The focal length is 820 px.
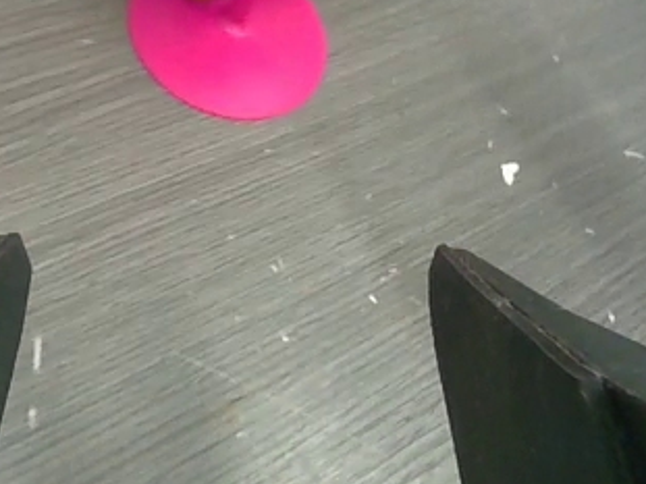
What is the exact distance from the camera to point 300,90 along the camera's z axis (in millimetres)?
289

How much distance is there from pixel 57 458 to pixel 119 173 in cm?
8.7

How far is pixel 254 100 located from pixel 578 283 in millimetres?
135

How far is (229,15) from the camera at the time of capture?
0.283 metres

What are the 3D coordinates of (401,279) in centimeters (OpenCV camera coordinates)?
(2.6, 1.2, 27.7)

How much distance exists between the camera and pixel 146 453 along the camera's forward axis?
22.4 centimetres

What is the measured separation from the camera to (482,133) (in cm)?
31.6

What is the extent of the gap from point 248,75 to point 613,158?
0.156 m

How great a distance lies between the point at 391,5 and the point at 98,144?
13.9cm

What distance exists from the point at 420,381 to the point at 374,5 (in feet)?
0.487

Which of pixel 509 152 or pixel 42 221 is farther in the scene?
pixel 509 152

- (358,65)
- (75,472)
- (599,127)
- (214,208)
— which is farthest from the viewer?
(599,127)

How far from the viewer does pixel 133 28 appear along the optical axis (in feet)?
0.888

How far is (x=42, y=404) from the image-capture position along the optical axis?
0.712 feet

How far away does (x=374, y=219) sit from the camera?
0.282 meters

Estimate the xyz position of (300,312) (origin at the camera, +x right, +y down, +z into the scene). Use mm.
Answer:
(-8, 22, 258)

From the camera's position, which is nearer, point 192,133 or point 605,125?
point 192,133

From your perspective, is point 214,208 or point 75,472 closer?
point 75,472

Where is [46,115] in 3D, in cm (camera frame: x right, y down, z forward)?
(-8.7, -4.0, 24.7)

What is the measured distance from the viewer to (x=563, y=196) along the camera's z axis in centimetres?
32.0

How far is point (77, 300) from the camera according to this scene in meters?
0.231

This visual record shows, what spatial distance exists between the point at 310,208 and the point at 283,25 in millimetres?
73

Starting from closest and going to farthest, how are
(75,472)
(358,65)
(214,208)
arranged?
1. (75,472)
2. (214,208)
3. (358,65)
